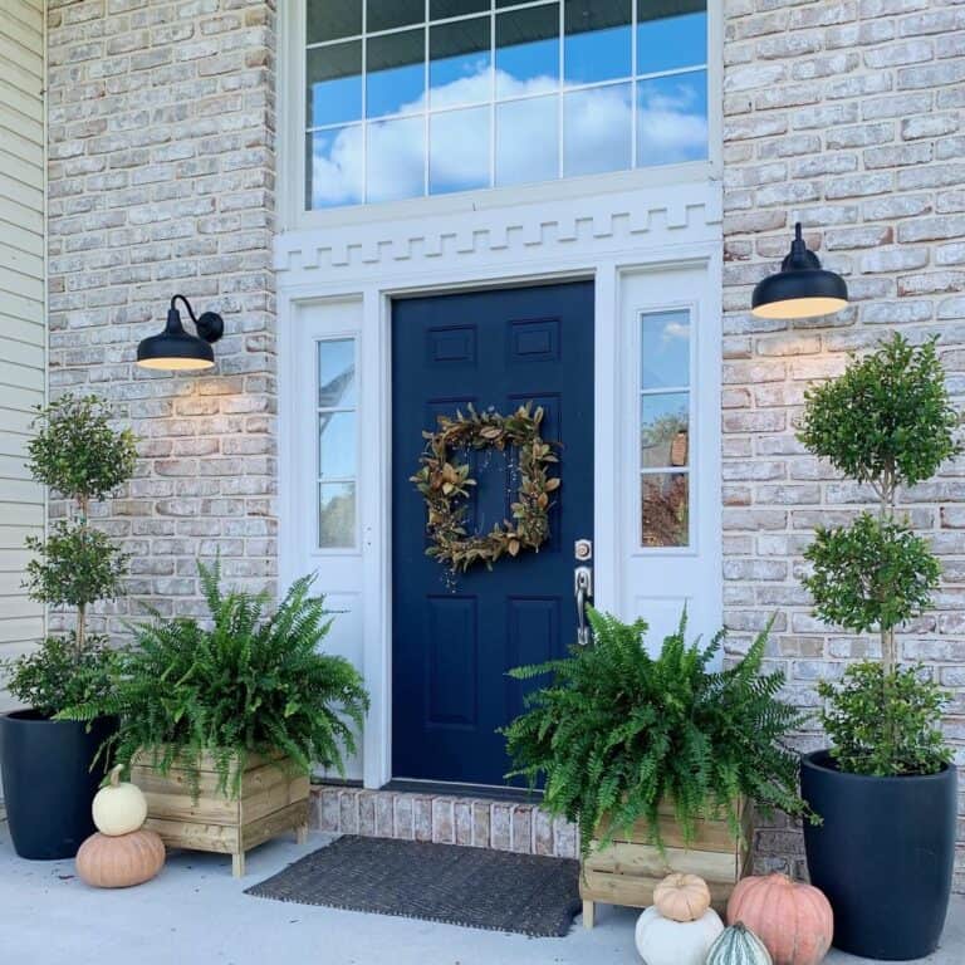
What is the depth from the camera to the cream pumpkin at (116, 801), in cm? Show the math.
Edges: (119, 765), (119, 837)
Real size parallel to the image plane ≈ 23.4 cm
Apparent size = 837 − 765 = 72 px
Focal length ≈ 1010 px
Distance from the camera = focal length × real size / apparent size = 1010 × 23.4 / 72 = 328.2 cm
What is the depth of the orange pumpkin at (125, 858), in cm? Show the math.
Edges: (75, 863), (165, 855)
Real size parallel to the image plane ≈ 29.1 cm
Apparent size = √((165 − 75)² + (863 − 855)²) = 90 px
Distance from the camera = focal length × real size / apparent size = 1010 × 29.1 / 90 = 326.6 cm
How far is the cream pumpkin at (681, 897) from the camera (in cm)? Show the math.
Edges: (652, 897), (711, 897)
Real size parallel to the image plane ≈ 15.4 cm
Apparent size = 711 − 652 = 59 px
Distance from the camera = focal length × real size / apparent size = 1010 × 15.4 / 59 = 263.6 cm
